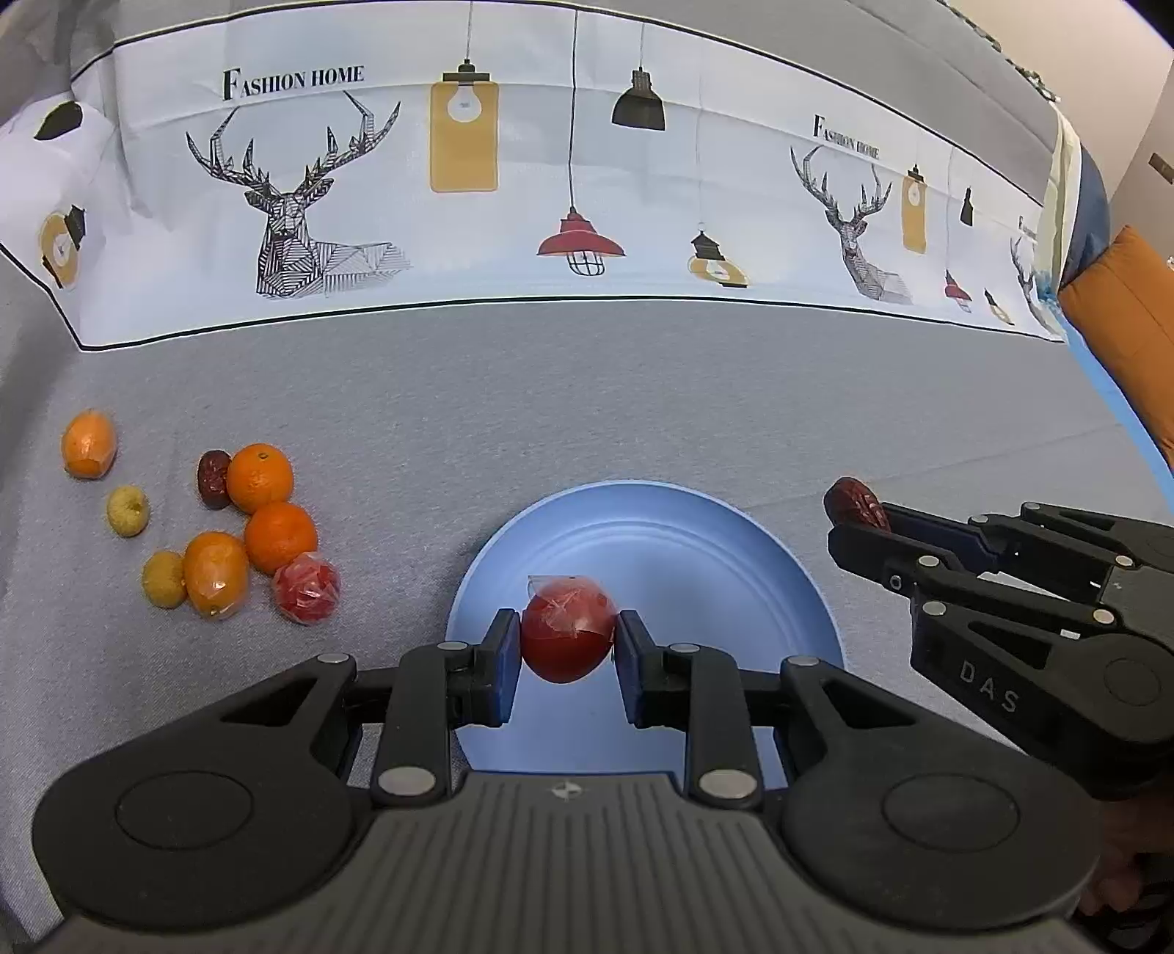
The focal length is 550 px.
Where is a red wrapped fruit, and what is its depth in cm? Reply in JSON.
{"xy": [567, 632], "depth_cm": 14.2}
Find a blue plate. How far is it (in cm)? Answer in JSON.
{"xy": [661, 529], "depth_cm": 29.5}
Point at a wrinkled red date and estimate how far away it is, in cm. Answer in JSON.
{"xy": [855, 503], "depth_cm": 18.9}
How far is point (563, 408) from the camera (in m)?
0.35
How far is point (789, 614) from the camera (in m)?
0.28
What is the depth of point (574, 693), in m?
0.24
